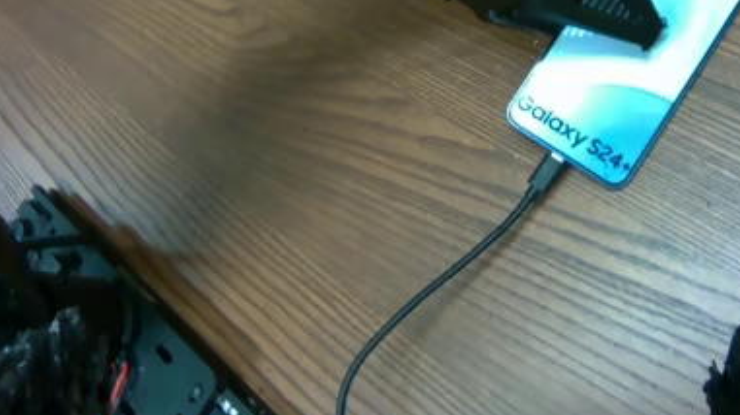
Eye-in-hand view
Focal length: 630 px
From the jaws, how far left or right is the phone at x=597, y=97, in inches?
3.8 in right
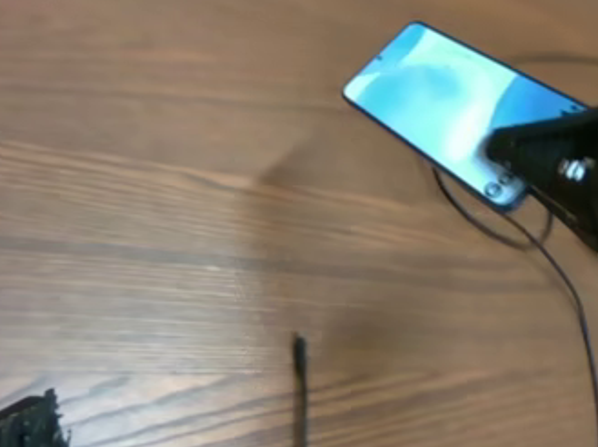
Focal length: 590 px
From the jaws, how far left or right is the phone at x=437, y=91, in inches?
2.0 in right
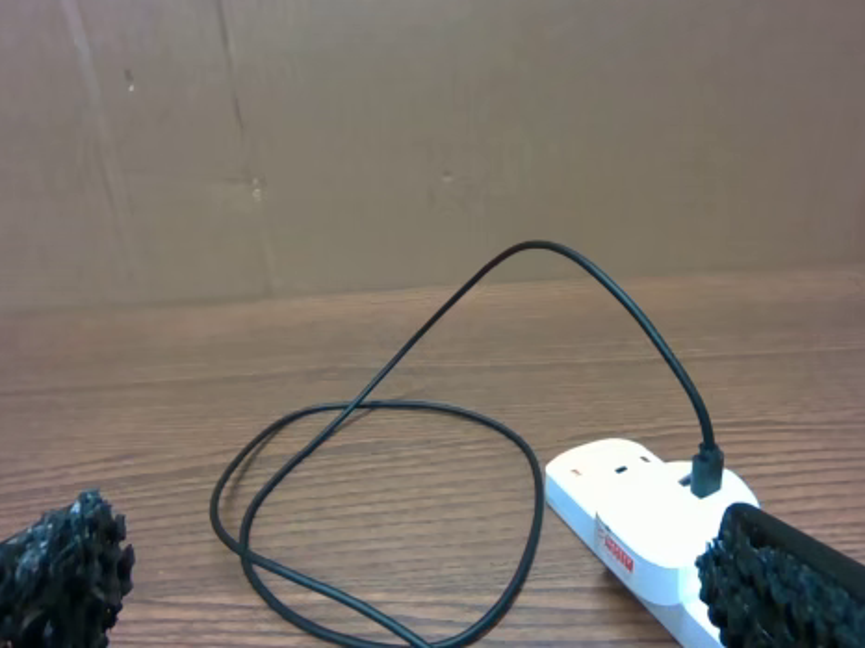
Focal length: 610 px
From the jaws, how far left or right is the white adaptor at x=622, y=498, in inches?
3.4 in right
